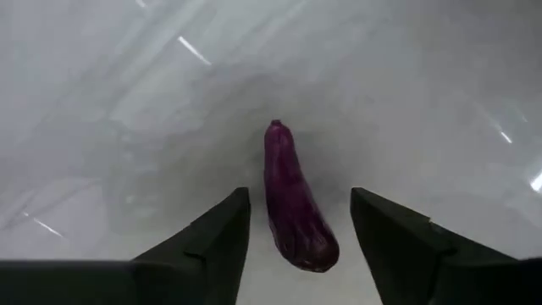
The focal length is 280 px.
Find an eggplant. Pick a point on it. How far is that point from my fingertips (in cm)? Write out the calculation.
Where the fingertips would meet: pixel (298, 203), depth ≈ 11.0 cm
Eggplant: pixel (294, 201), depth ≈ 8.7 cm
Ahead = object depth - fingertip depth = 8.7 - 11.0 = -2.3 cm
Right of the fingertips ≈ -0.4 cm
Down from the fingertips ≈ -0.5 cm
Total distance = √(ahead² + right² + down²) = √((-2.3)² + (-0.4)² + (-0.5)²) = 2.4 cm
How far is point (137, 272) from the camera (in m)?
0.035
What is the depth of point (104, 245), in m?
0.103
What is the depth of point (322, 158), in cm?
10.8
